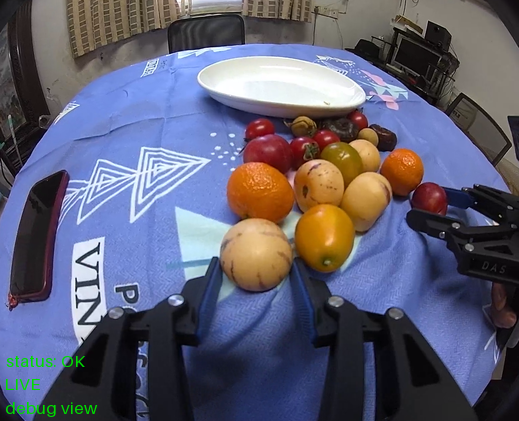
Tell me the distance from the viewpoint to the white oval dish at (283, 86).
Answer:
296 millimetres
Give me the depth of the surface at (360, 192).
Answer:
126 millimetres
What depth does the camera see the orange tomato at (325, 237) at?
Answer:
106 millimetres
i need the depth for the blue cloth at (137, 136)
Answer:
204 millimetres
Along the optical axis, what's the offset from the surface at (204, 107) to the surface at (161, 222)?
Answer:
-108 millimetres
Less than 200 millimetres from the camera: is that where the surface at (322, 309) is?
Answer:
yes
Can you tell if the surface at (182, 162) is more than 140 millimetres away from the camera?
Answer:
yes
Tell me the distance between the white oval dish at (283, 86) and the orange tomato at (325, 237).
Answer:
290 millimetres
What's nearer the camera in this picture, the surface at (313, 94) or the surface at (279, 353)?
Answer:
the surface at (279, 353)
